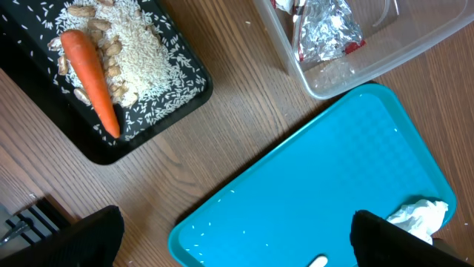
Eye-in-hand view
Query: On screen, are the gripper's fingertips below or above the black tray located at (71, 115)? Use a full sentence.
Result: The gripper's fingertips appear below the black tray located at (71, 115) in the 2D image.
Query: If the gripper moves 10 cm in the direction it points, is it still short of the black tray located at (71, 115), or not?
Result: yes
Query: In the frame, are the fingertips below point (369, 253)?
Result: No.
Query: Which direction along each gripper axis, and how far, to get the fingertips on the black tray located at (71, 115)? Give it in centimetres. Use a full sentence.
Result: Using the gripper's own axes, the move from the fingertips to the black tray located at (71, 115) is 21.5 cm left, 4.2 cm down and 21.6 cm forward.
